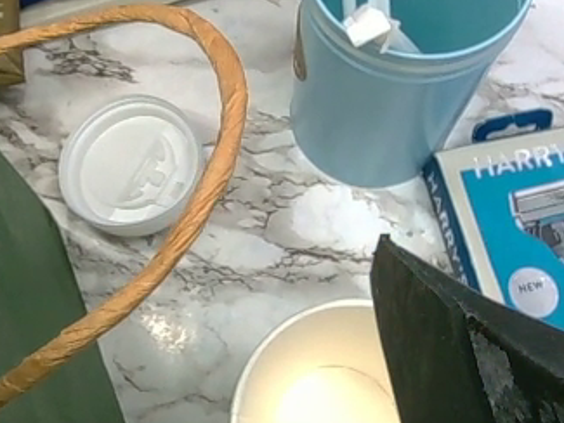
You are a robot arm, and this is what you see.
Left or right of the gripper: the white lid at 127,172?
Answer: left
What is the Euclidean distance from the gripper fingertips to the razor box at 549,224? (Unit: m) Digits only.
Answer: 0.324
To get my fingers lined up with the light blue cup at 375,111, which way and how far do I move sideways? (Unit: m) Digits only. Positive means right.
Answer: 0.096
how far is the white lid at 127,172 in front of gripper along the direction its pointing
(Unit: m) Digits only.
Answer: 0.203
What distance along the pointing axis separates the jaws from the light blue cup at 375,111? (Unit: m) Digits only.
Answer: 0.171
